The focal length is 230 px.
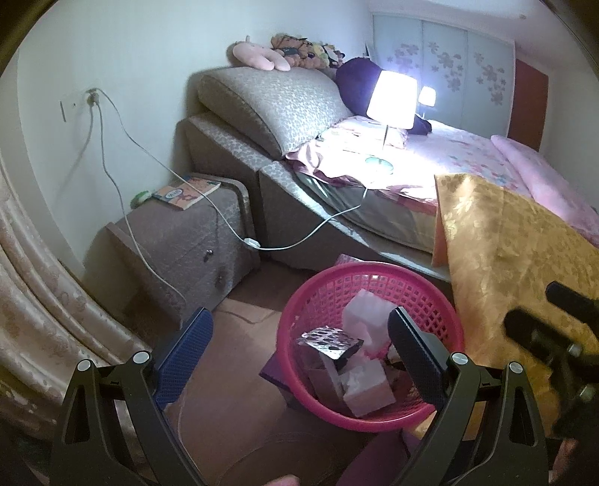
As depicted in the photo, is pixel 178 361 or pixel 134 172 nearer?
pixel 178 361

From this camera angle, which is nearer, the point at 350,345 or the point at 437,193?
the point at 350,345

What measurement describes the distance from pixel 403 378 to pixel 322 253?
590mm

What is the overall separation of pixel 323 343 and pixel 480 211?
0.31 m

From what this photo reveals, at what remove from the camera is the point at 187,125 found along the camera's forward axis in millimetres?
782

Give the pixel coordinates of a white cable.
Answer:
[251, 243]

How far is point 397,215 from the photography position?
0.69 meters

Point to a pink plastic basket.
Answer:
(374, 419)

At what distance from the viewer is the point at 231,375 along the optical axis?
686mm

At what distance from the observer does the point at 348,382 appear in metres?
0.27

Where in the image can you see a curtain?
[41, 307]

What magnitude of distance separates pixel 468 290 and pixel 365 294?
0.14 metres

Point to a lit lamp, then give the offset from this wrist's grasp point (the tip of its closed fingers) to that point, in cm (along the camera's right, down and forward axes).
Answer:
(391,101), offset (29.0, -49.9, 44.4)

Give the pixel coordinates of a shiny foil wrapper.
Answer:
[328, 342]

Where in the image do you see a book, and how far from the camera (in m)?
(187, 192), 0.758 m

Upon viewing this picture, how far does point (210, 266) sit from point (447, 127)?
7.244ft

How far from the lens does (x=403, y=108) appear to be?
58.5cm

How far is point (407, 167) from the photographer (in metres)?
0.78

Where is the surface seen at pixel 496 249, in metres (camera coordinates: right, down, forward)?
(0.251, 0.000, 0.215)

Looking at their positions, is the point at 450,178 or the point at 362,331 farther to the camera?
the point at 450,178

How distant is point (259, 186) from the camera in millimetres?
803

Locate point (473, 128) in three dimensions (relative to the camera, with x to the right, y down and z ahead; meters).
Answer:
(2.540, -1.762, 2.294)

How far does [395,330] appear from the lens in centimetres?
9.7
